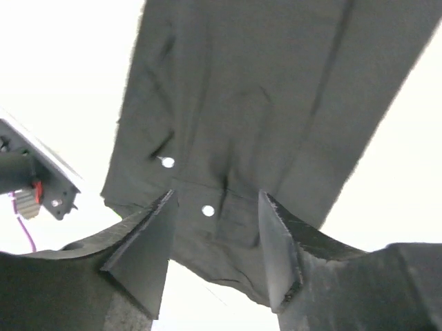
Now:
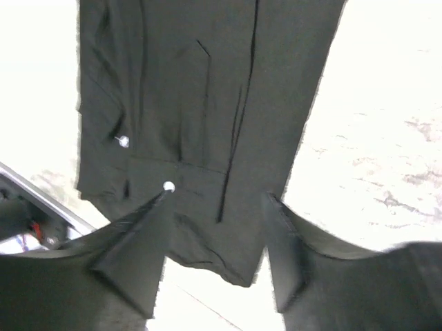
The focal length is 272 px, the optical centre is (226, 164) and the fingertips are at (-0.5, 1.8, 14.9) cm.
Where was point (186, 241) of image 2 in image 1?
[214, 260]
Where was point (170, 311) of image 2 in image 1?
[188, 317]
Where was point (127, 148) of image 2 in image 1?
[170, 169]
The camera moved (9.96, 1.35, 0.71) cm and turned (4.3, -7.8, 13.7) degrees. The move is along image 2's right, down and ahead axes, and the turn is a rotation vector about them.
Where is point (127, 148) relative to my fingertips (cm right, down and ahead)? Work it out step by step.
Same point in image 1: (170, 169)
Lens distortion: small
With the camera's turn undone = (170, 169) rotated by (-4.3, 7.8, -13.7) degrees = (212, 198)
Parallax in x = 212 - 127 = 85 px
Pixels from centre = 212 - 226 = -14 px
Depth = (focal length · move right - pixels from centre · move ahead) / parallax = (272 · 9.96 - (-14) · 0.71) / 85 = (2709.12 - (-9.94)) / 85 = 2719.06 / 85 = 32.0 cm
Right of the camera = (x - centre x) · depth / focal length = (127 - 226) · 32.0 / 272 = -11.6 cm
Down from the camera = (y - centre y) · depth / focal length = (148 - 164) · 32.0 / 272 = -1.9 cm
Offset = (right, down, depth) - fingertips = (-11.6, -1.9, 32.0) - (-0.5, 1.8, 14.9) = (-11.1, -3.7, 17.1) cm
Would the fingertips close on that exact spot? no
